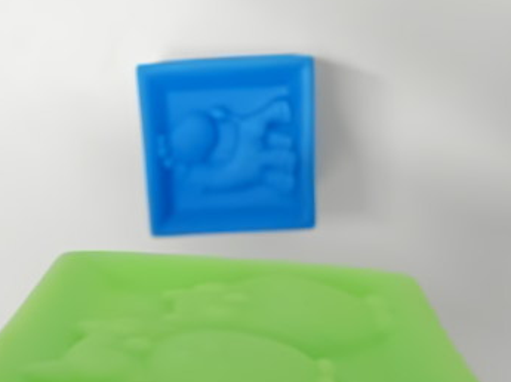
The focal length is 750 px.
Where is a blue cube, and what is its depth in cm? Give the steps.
Pixel: (227, 122)
Opposite edges: (225, 59), (234, 230)
Size in pixels = sqrt((234 - 225)^2 + (230 - 59)^2) = 171 px
Physical size: about 5.4 cm
Distance from the camera = focal length * physical size / size in pixels = 750 * 5.4 / 171 = 23.7 cm
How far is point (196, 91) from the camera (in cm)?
23.4
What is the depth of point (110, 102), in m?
0.28
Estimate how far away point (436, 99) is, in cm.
28.0
